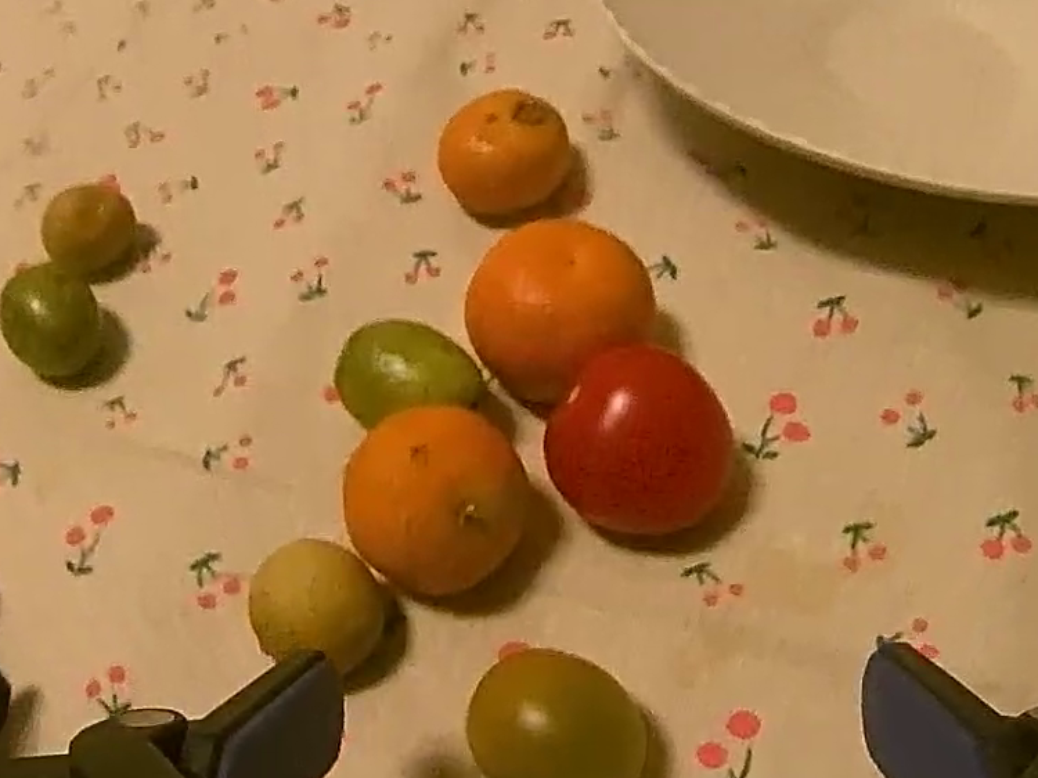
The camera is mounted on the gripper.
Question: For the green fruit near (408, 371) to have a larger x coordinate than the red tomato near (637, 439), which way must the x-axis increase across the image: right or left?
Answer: left

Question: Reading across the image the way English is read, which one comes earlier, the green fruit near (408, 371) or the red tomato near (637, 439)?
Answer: the green fruit

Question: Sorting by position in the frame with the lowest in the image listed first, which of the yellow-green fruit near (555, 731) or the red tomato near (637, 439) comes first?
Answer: the yellow-green fruit

